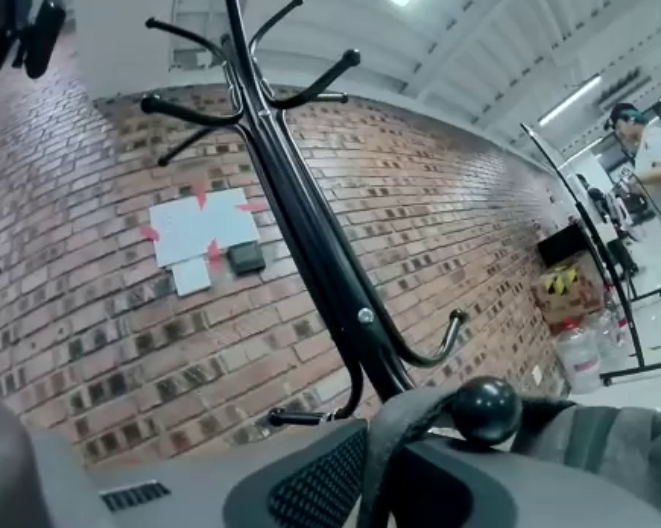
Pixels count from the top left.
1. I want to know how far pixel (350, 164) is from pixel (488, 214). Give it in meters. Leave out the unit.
1.005
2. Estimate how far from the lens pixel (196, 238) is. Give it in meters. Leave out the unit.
0.640
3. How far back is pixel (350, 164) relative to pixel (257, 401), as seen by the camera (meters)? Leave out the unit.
0.518
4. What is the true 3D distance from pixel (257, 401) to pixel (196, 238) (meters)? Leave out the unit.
0.464
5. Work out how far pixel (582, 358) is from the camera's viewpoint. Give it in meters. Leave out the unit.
0.774
